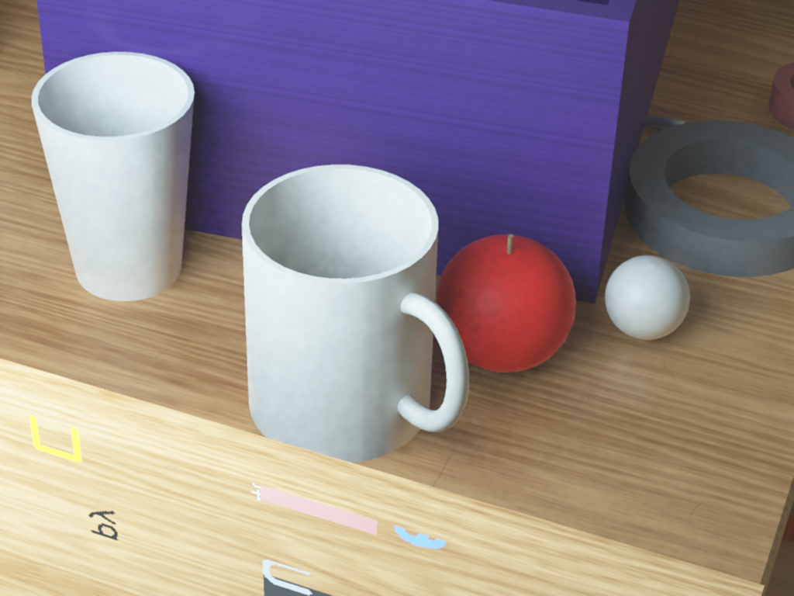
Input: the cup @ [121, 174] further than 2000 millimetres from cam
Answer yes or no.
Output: No.
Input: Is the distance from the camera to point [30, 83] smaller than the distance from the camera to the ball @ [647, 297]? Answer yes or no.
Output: No.
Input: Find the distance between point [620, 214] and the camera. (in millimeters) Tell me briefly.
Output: 1005 millimetres.
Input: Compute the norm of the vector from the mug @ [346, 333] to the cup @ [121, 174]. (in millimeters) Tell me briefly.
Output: Around 155 millimetres.
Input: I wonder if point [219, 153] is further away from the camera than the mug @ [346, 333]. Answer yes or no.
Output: Yes.
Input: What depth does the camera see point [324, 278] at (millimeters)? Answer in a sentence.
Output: It's about 780 millimetres away.
